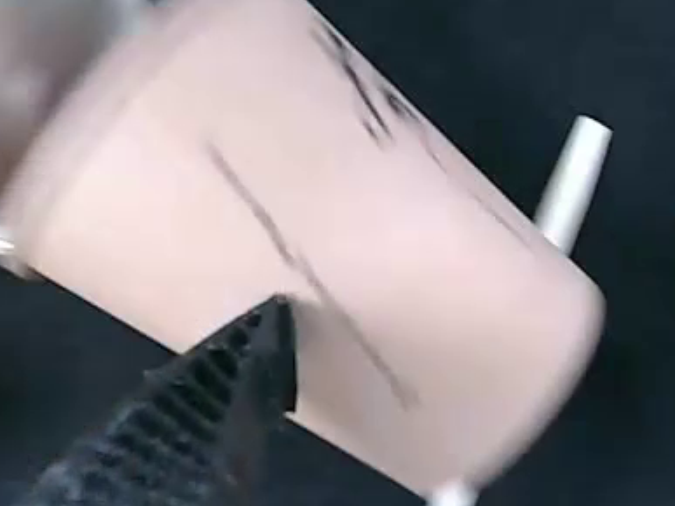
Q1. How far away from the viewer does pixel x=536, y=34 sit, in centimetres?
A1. It's 18.2 cm away.

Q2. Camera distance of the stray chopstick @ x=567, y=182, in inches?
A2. Around 7.1 in.

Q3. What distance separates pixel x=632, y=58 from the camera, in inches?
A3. Roughly 7.1 in.

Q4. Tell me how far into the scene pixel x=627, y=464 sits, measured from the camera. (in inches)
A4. Pixel x=627, y=464 sits about 7.0 in away.

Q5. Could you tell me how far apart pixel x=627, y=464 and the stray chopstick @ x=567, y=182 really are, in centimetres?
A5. roughly 6.5 cm

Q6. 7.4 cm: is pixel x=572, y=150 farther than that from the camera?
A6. yes

